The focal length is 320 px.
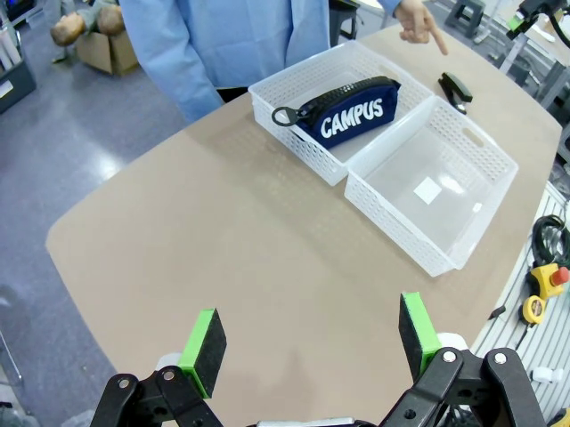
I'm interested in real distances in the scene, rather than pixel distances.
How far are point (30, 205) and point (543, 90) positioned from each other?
13.009ft

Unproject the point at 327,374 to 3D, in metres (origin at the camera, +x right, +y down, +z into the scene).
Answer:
(0.052, 0.202, 0.384)

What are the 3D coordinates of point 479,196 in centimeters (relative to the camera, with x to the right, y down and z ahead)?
(36.6, -4.3, 53.9)

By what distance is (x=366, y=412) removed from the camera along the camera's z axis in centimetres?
36.2

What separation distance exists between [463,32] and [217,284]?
3202 millimetres

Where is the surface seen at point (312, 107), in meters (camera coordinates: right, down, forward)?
(0.039, -0.174, 0.481)

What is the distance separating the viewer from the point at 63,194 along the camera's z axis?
57.55 inches

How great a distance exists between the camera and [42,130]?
1.661 meters

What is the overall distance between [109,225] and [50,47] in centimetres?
307.0

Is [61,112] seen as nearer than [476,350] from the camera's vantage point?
No

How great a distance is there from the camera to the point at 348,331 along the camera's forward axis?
41.3 centimetres

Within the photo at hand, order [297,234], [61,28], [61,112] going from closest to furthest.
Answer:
1. [297,234]
2. [61,28]
3. [61,112]

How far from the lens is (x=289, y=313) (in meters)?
0.418

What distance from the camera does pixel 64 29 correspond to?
1.464 m

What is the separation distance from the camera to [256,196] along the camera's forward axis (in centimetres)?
49.5

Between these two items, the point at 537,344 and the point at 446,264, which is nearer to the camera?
the point at 446,264

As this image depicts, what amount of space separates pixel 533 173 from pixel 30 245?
205.5 centimetres

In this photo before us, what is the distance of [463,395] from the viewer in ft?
0.286

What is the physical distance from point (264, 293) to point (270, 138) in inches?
10.64

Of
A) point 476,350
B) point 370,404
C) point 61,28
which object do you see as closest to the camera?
point 370,404

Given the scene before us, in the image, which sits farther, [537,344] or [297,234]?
[537,344]

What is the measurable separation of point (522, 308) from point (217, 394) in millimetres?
675

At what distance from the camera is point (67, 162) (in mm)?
1558
